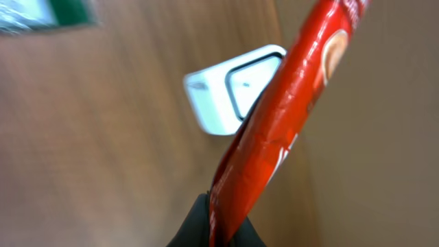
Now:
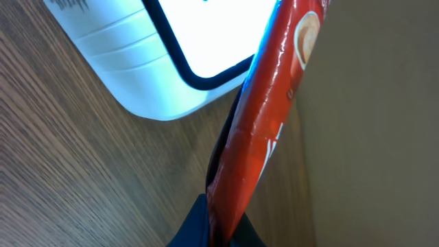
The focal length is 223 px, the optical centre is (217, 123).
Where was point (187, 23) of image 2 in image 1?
[239, 96]
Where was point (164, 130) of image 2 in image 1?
[217, 145]
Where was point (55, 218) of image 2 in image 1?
[164, 178]
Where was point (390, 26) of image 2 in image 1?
[344, 100]
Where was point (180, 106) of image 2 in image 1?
[232, 127]
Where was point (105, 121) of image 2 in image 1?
[193, 135]
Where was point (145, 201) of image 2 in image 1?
[202, 184]
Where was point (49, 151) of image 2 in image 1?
[169, 144]
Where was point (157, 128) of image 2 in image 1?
[214, 143]
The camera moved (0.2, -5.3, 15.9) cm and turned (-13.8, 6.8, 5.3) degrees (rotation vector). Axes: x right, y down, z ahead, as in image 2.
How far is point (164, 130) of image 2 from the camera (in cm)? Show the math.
Match in image 1: (217, 145)
Lens distortion: small
With the camera's turn undone = (217, 145) rotated by (13.8, -6.8, -5.3) degrees = (190, 92)
Disparity in y = 92 - 130 = -38 px
Pixels from centre = 92 - 123 = -31 px
Depth = (focal length * move down - pixels from centre * move ahead) / disparity = (223 * (-5.3) - (-31) * 15.9) / (-38) = (-1181.9 - (-492.9)) / (-38) = -689 / (-38) = 18.1 cm
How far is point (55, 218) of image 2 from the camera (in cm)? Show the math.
Match in image 1: (164, 178)
Lens distortion: small
With the camera's turn undone = (164, 178) rotated by (13.8, -6.8, -5.3) degrees = (140, 130)
Disparity in y = 130 - 218 = -88 px
Pixels from centre = 130 - 123 = 7 px
Depth = (focal length * move down - pixels from centre * move ahead) / disparity = (223 * (-5.3) - 7 * 15.9) / (-88) = (-1181.9 - 111.3) / (-88) = -1293.2 / (-88) = 14.7 cm
